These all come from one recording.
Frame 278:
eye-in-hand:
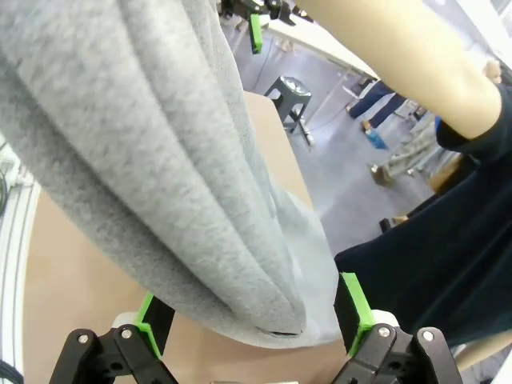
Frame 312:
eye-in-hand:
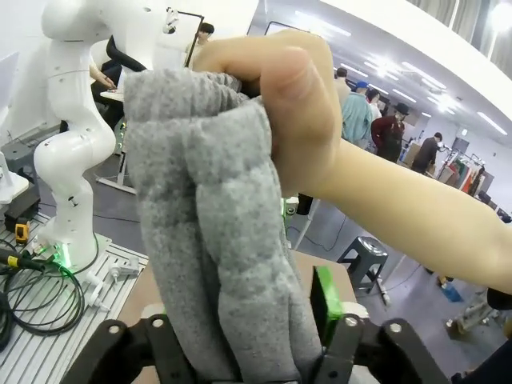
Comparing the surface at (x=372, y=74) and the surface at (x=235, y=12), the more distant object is the surface at (x=372, y=74).
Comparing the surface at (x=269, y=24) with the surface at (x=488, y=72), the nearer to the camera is the surface at (x=488, y=72).
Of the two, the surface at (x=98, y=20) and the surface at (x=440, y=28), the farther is the surface at (x=440, y=28).
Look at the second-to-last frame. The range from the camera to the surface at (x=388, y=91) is 291 centimeters.
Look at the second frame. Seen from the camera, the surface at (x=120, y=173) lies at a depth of 264 centimeters.
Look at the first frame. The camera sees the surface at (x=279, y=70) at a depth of 331 centimeters.
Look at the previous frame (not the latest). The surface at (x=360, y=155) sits 290 centimeters from the camera.
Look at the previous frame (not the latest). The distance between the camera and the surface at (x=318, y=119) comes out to 295 centimeters.
